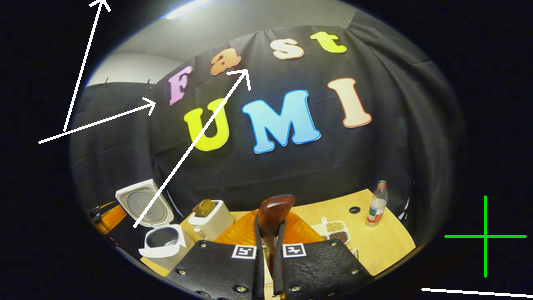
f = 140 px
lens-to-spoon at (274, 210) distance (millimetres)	93
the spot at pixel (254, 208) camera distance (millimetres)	739
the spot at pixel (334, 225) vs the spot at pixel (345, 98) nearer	spot at pixel (334, 225)
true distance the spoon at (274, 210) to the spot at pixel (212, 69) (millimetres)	920
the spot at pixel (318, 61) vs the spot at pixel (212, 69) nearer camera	spot at pixel (318, 61)
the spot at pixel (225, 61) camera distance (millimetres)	623
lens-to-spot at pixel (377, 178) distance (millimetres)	576
